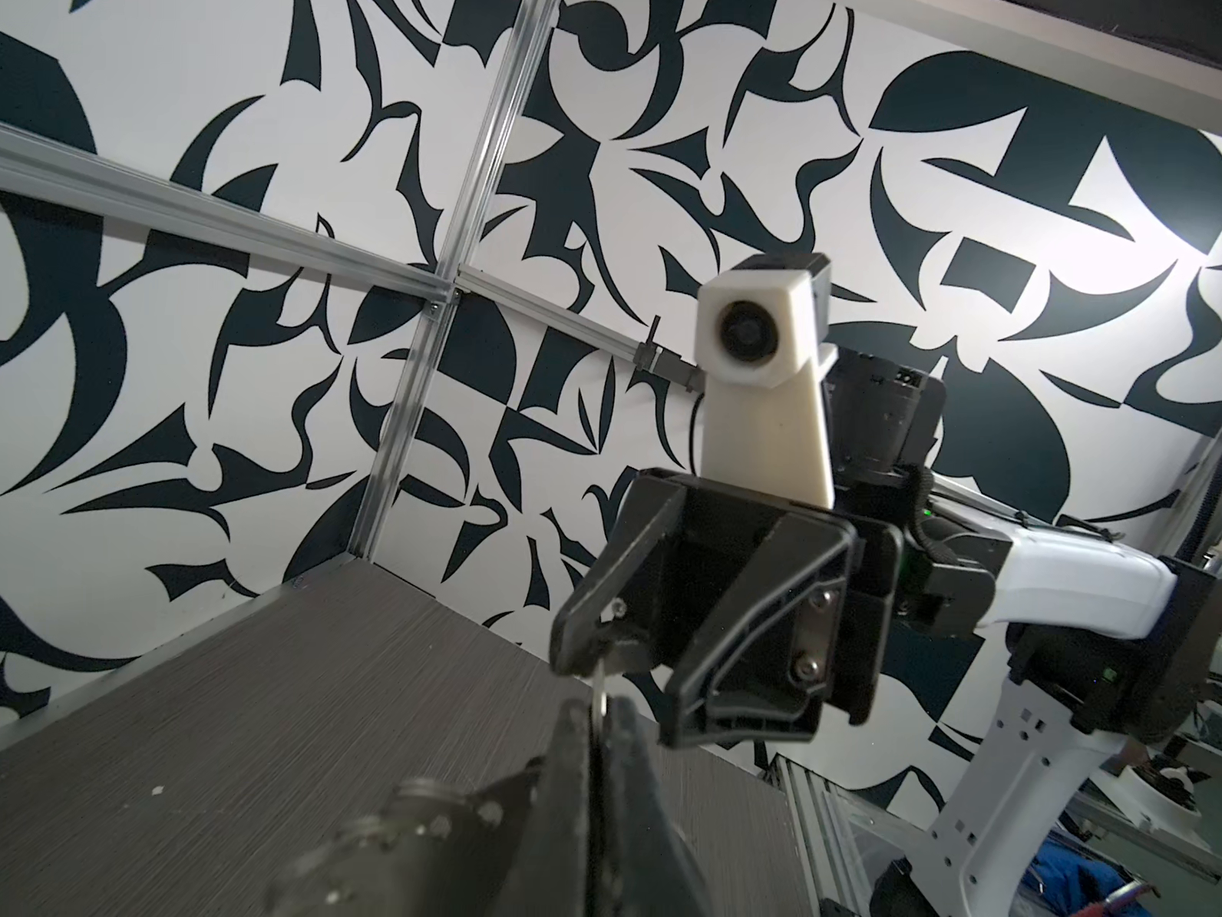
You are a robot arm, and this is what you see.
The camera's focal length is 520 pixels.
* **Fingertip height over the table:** 379 mm
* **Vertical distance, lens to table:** 442 mm
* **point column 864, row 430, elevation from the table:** 451 mm
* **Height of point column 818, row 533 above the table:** 416 mm
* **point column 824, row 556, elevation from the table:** 412 mm
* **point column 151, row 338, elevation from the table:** 299 mm
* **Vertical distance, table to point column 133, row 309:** 321 mm
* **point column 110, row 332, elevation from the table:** 302 mm
